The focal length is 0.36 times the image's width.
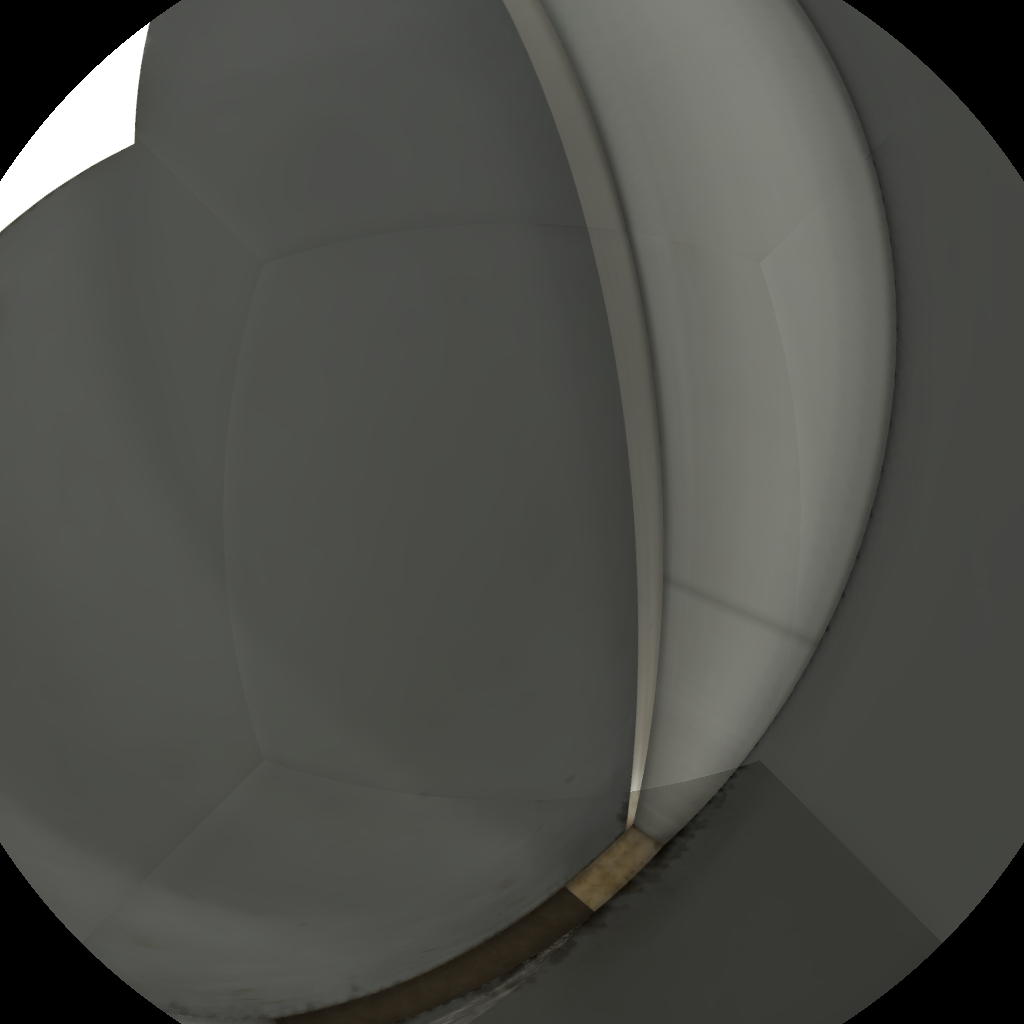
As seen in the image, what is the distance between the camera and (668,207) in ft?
0.307

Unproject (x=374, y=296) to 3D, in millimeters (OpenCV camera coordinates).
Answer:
(-32, -50, 70)

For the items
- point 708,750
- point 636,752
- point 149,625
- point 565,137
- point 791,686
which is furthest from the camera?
point 636,752

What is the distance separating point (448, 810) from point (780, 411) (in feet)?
0.763

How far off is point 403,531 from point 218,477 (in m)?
0.049

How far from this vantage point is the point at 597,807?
1.037 ft

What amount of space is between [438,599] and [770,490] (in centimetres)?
13.3

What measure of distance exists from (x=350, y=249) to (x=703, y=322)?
0.120 m

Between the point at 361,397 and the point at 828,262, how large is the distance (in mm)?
142

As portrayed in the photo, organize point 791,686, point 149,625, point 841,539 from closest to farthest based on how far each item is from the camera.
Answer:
point 149,625 → point 841,539 → point 791,686

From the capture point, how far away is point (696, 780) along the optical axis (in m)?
0.287

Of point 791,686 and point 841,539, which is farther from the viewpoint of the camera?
point 791,686

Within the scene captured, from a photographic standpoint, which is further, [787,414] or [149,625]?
[787,414]

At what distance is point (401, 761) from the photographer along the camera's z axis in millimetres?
113

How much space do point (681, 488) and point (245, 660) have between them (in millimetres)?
182

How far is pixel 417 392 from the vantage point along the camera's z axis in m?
0.085

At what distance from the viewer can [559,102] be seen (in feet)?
0.244

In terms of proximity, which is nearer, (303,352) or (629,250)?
(303,352)

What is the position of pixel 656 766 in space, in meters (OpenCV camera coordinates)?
(0.175, 0.309, 0.347)

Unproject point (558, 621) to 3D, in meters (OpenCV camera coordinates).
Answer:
(0.019, 0.045, 0.147)

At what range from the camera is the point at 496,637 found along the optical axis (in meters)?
0.126

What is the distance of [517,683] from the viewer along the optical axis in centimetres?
14.2

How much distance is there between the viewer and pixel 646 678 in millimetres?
242
